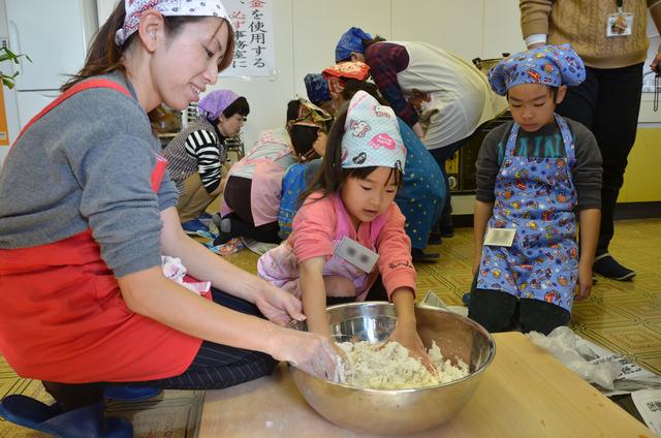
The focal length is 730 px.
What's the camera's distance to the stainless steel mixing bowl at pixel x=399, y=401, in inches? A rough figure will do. Around 45 inches
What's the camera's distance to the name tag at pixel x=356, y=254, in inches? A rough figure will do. Around 70 inches
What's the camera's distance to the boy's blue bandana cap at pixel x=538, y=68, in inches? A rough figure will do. Around 80 inches
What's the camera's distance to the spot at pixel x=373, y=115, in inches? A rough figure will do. Around 69 inches
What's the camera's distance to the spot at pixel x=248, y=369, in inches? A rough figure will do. Around 56 inches
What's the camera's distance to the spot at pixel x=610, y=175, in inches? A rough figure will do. Around 100 inches
